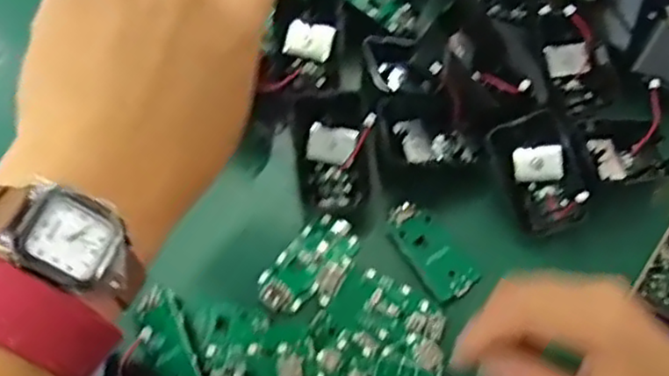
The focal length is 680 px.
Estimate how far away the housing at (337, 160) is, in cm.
40.0
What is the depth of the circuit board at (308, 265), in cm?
39.1
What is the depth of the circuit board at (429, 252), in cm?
40.0
